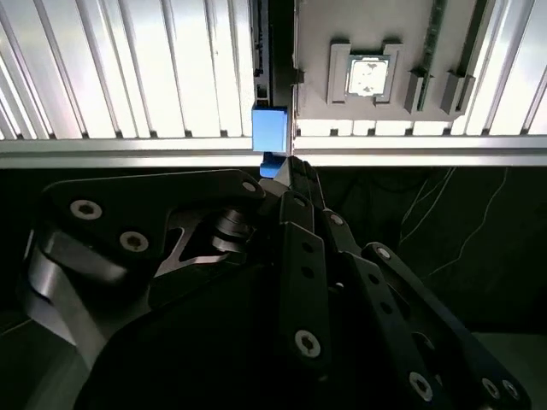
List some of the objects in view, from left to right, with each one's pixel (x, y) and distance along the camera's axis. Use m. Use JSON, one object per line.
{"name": "blue plastic block", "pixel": [269, 132], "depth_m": 0.200}
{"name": "silver CPU chip", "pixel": [367, 76], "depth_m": 0.312}
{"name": "gray mounting plate", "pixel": [367, 25], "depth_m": 0.299}

